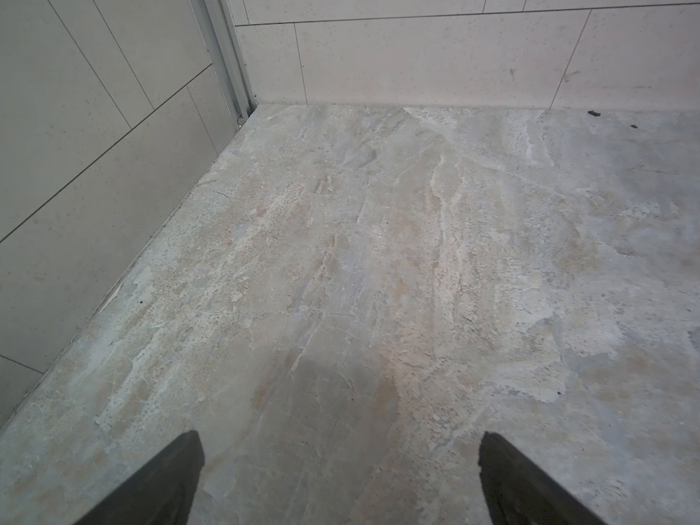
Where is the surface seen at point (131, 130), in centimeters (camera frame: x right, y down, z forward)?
(-21.1, -11.9, 28.3)

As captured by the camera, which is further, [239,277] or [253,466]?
[239,277]

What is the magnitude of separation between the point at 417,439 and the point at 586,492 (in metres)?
0.07

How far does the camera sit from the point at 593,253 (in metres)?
0.20

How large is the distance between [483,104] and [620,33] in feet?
0.40

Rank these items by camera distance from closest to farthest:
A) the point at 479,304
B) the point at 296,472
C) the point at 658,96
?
the point at 296,472, the point at 479,304, the point at 658,96

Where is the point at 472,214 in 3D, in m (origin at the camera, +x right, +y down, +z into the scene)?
(0.097, -0.036, 0.237)

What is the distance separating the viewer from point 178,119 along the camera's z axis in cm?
33.2

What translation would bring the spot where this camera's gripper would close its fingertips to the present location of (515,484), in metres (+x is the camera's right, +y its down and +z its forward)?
(0.045, 0.001, -0.017)

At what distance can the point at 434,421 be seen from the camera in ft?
0.50

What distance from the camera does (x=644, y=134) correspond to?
10.95 inches

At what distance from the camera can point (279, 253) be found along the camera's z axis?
0.23 m

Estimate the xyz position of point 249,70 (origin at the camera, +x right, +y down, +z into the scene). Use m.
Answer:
(-0.136, -0.242, 0.400)

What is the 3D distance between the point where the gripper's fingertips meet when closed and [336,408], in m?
0.07

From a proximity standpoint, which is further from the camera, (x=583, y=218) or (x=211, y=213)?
(x=211, y=213)

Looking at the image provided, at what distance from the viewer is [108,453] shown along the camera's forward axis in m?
0.16

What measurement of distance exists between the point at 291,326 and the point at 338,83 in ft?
1.04

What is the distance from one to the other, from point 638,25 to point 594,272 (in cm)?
25.0

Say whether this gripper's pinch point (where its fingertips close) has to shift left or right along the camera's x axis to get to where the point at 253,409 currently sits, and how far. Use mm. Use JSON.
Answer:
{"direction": "left", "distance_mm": 52}

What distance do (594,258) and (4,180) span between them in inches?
16.08

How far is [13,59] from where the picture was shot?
19.9 cm

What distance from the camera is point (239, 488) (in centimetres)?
14.3

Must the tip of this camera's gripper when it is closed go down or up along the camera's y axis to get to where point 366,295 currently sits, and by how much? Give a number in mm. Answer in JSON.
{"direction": "up", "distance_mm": 31}

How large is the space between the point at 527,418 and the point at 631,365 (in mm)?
67

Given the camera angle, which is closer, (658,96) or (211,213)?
(211,213)

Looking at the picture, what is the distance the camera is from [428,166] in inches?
10.93

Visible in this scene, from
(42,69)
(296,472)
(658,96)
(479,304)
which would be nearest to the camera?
(296,472)
